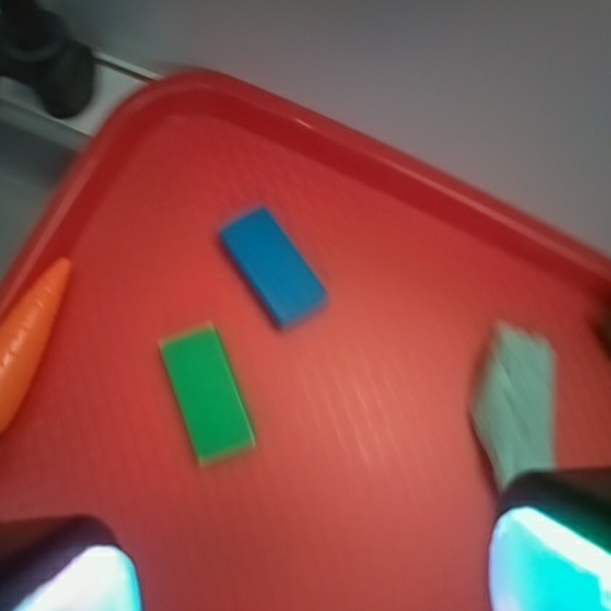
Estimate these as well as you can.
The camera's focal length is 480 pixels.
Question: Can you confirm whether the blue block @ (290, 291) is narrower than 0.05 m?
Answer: Yes

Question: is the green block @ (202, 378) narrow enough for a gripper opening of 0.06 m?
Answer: Yes

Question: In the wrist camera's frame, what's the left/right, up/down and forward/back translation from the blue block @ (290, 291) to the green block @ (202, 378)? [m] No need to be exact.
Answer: Left 0.04 m, down 0.04 m, back 0.01 m

